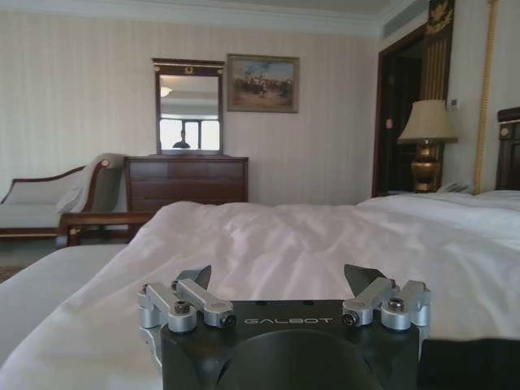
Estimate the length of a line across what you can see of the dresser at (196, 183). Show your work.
Real size ≈ 114.1 cm
Edge pixels: (126, 183), (247, 183)
Apparent size = 247 - 126 = 121 px
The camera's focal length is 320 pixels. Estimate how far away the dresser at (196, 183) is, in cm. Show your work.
Distance = focal length * real size / apparent size = 320 * 114.1 / 121 = 301.8 cm
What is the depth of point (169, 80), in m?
3.36
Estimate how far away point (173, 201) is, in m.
3.08
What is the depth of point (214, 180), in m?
3.12
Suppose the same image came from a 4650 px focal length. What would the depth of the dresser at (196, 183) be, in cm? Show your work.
Distance = focal length * real size / apparent size = 4650 * 114.1 / 121 = 4384.8 cm
